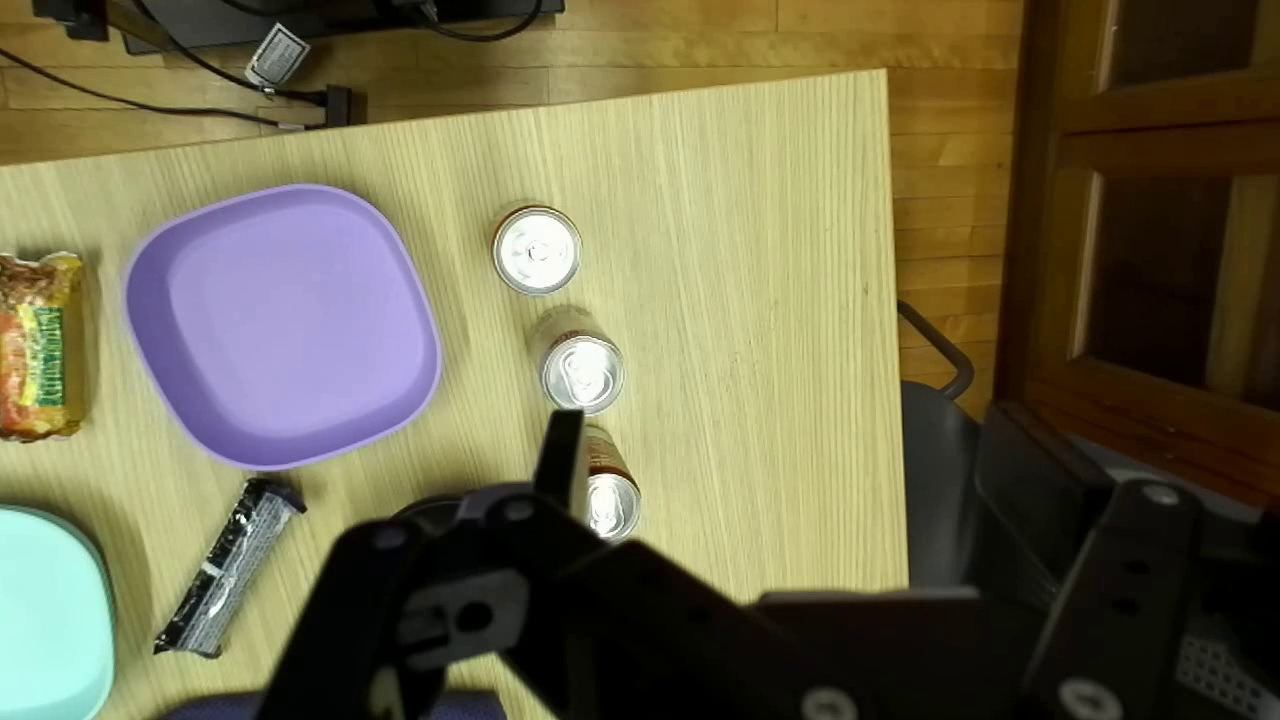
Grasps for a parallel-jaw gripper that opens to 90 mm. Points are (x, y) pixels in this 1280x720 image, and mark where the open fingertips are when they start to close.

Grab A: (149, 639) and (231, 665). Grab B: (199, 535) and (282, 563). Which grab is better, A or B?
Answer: B

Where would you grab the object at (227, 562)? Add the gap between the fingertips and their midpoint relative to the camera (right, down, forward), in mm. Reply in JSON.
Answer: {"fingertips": [[192, 551], [269, 580]], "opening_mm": 57, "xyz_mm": [-310, 160, 545]}

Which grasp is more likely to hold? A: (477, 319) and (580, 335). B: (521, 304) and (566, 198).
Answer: B

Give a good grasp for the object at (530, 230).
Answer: [[490, 286], [577, 208]]

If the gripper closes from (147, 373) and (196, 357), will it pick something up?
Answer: Yes

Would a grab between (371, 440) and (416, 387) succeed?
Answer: No

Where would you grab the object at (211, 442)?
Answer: [[230, 188], [249, 227]]

